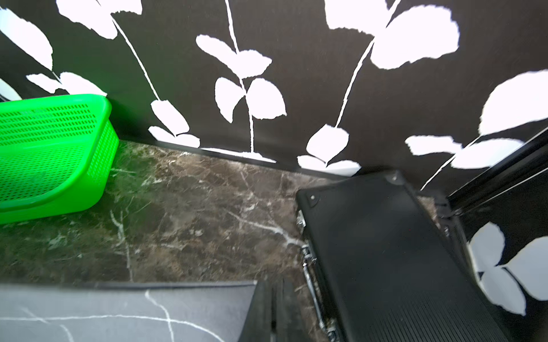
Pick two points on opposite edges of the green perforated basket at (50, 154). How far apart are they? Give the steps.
True size ≈ 24.4 cm
Edge pixels: (52, 97), (62, 213)
Size in the image = √((62 - 52)² + (213 - 97)²) = 116 px
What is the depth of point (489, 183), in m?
0.358
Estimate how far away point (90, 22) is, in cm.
30.1
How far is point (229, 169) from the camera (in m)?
0.446
